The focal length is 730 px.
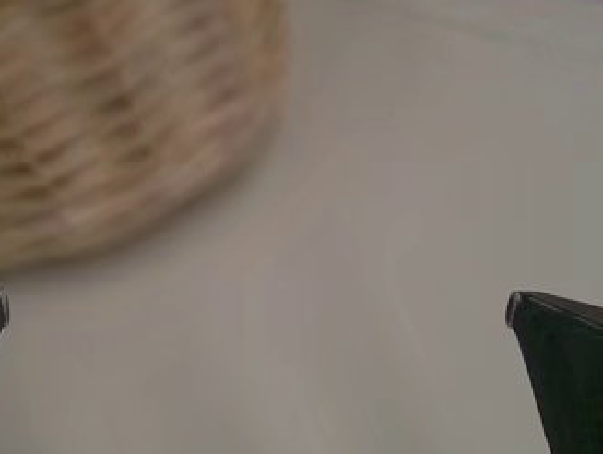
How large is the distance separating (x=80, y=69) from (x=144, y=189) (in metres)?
0.043

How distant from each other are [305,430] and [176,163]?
3.35 inches

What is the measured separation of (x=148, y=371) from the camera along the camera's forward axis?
0.709ft

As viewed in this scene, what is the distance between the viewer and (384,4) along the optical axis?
35.9 cm

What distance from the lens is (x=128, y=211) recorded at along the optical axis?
21.0 cm

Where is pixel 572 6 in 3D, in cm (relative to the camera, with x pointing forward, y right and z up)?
(35.7, 12.5, 10.2)

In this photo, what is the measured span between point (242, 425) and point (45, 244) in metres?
0.078

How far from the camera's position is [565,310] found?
94mm

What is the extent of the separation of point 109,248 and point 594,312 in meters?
0.185

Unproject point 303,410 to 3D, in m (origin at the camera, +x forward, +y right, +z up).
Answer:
(0.207, 0.000, -0.052)

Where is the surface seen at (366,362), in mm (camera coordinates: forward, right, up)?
(217, 19, -40)

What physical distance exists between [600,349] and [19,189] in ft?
0.515

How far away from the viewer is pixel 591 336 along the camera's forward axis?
0.087 meters

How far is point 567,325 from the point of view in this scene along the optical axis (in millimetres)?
93

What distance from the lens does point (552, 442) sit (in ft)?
0.317

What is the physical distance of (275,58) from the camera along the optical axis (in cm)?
23.6

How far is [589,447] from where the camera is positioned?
87 mm
